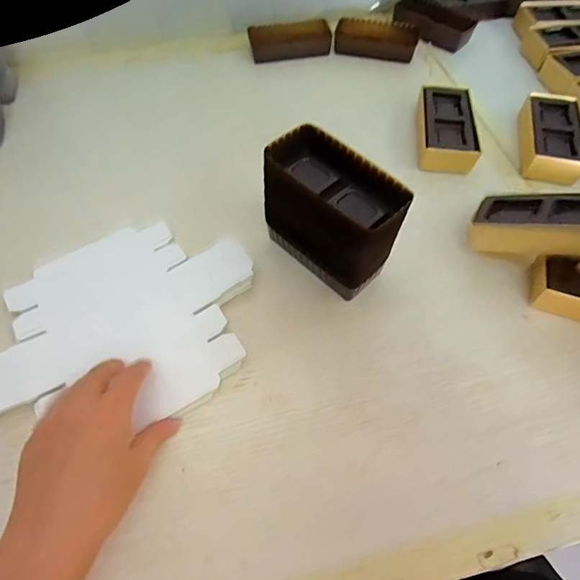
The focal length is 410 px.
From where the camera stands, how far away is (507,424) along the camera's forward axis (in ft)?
1.046

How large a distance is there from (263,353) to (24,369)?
194 mm

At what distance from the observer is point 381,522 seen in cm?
28.0

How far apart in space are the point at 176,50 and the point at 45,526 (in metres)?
0.604

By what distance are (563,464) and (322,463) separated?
0.181m

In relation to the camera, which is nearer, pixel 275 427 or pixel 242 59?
pixel 275 427

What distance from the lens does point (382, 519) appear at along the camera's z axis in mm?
281

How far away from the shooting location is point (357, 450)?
30.3cm

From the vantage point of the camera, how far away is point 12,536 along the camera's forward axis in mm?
216

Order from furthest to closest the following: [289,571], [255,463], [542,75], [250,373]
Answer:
[542,75], [250,373], [255,463], [289,571]

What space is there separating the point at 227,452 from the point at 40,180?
1.260 ft

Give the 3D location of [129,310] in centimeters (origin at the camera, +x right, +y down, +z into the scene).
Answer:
(-14.4, 1.8, 36.7)

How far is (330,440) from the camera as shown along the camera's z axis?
307mm

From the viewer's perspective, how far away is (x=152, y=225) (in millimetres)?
412

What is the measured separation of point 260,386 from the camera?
334 mm

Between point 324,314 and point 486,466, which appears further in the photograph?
point 324,314

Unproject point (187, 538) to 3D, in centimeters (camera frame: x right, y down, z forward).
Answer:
(-7.2, 17.4, 28.5)

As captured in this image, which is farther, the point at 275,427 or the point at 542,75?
the point at 542,75

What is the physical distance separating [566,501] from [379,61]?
54.9 cm

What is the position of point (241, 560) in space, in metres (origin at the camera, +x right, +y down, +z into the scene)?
(-0.033, 0.183, 0.277)

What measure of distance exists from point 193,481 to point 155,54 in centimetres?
56.6

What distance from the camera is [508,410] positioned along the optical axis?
0.324 metres

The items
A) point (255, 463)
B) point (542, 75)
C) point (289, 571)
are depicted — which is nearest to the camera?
point (289, 571)
